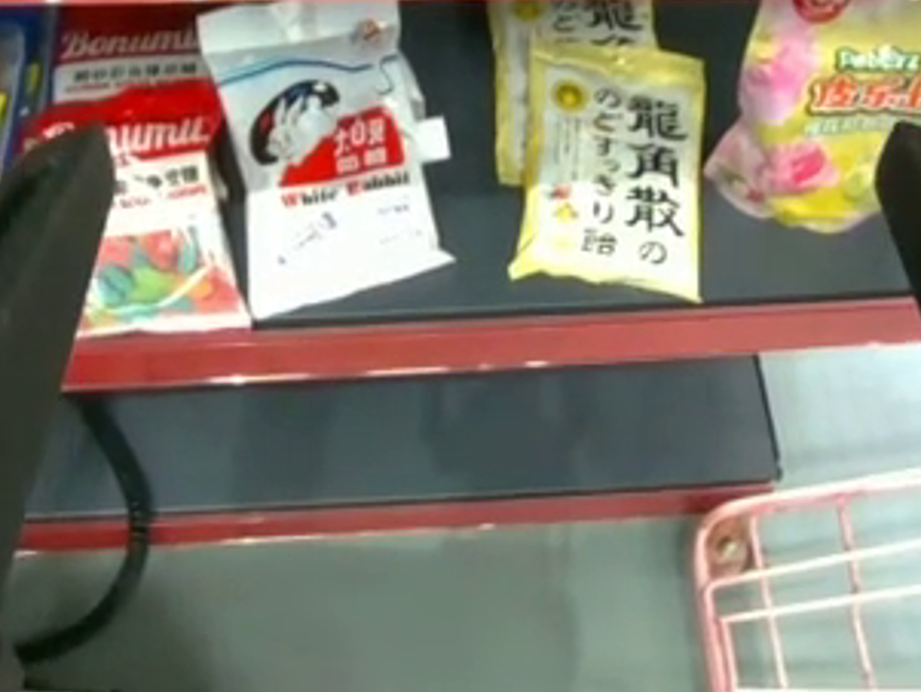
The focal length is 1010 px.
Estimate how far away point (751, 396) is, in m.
1.073
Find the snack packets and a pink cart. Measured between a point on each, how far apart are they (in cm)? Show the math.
Snack packets: at (322, 194), depth ≈ 69.2 cm
Pink cart: at (858, 589), depth ≈ 104.6 cm
Gap in the image plane ≈ 66.0 cm
Depth gap = 104.6 − 69.2 = 35.4 cm
Distance = √(gap in the image plane² + depth gap²) = √(66.0² + 35.4²) = 74.9 cm
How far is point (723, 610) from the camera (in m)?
1.025
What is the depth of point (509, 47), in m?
0.768
